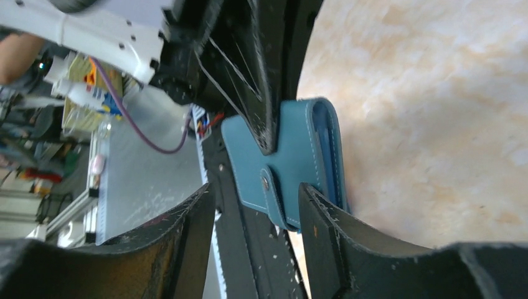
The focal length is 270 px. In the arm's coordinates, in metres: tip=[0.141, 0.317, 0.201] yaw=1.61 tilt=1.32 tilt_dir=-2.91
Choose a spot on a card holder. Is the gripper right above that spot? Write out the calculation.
Card holder: at (307, 159)
Where the gripper would land: (284, 197)
Error right in the image ≈ 0.028 m
Error up in the image ≈ 0.014 m
Image right, in the arm's axes = (cos(yaw), sin(yaw)) = (cos(1.61), sin(1.61)) = (-0.039, 0.999)
Image up, in the arm's axes = (-sin(yaw), cos(yaw)) = (-0.999, -0.039)
Move = error right × image right + error up × image up = 0.028 × (-0.039, 0.999) + 0.014 × (-0.999, -0.039) = (-0.015, 0.027) m
Target = tip + move = (0.141, 0.317) + (-0.015, 0.027) = (0.126, 0.344) m
Length of the move = √((-0.015)² + 0.027²) = 0.031 m
Lined up (within 0.02 m)? 0.031 ≥ 0.02, so no
